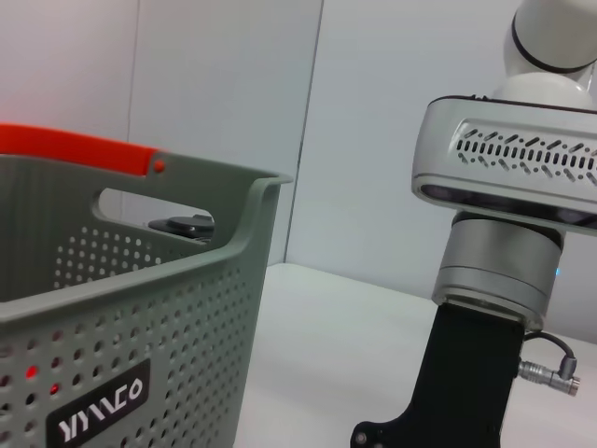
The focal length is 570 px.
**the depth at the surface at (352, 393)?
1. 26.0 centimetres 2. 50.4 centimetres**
2. 50.4 centimetres

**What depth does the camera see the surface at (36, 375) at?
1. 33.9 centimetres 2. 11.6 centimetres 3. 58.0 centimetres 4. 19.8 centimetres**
4. 19.8 centimetres

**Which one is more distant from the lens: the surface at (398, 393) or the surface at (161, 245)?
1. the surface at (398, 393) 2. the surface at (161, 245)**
1. the surface at (398, 393)

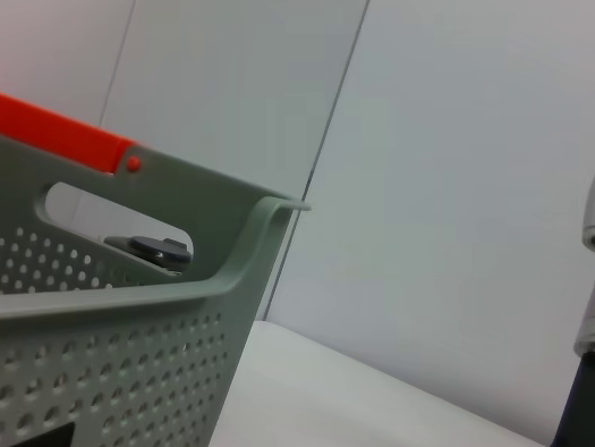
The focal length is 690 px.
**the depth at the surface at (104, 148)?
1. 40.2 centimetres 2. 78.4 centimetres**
1. 40.2 centimetres

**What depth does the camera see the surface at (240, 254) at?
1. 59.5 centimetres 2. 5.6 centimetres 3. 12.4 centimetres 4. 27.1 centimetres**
4. 27.1 centimetres

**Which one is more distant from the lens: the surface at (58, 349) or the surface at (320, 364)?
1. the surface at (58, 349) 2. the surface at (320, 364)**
2. the surface at (320, 364)

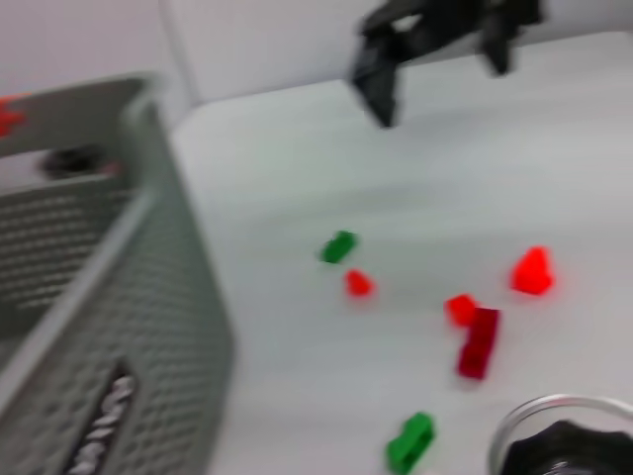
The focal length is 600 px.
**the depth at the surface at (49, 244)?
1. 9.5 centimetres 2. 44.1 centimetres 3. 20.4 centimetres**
2. 44.1 centimetres

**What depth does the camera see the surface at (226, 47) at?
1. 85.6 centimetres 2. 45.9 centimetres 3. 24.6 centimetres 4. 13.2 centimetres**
1. 85.6 centimetres

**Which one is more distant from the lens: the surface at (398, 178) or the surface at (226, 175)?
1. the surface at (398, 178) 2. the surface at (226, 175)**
2. the surface at (226, 175)

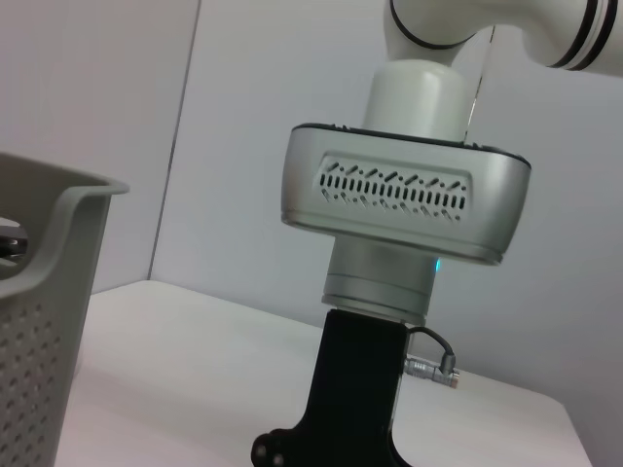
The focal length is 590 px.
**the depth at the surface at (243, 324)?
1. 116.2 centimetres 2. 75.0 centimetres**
2. 75.0 centimetres

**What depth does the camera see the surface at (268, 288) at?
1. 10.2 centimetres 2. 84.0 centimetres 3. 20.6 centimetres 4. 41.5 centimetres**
2. 84.0 centimetres

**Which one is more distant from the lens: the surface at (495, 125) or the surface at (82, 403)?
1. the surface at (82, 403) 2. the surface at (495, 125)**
2. the surface at (495, 125)

